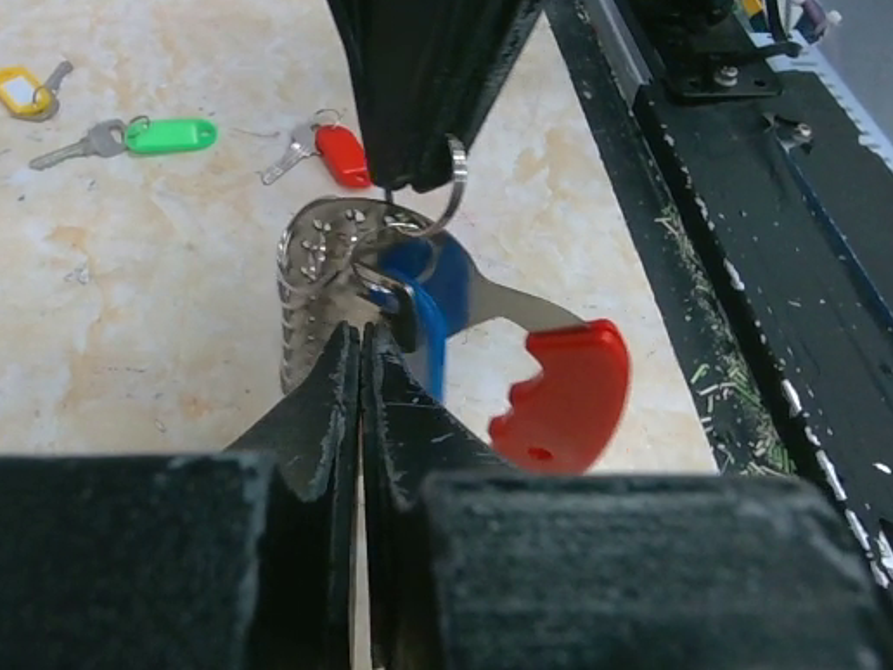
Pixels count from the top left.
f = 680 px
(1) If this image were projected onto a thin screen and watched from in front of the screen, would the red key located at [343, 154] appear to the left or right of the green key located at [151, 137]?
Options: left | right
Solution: right
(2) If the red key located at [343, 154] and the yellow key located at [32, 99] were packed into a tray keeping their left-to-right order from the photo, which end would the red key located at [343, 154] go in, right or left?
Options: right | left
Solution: right
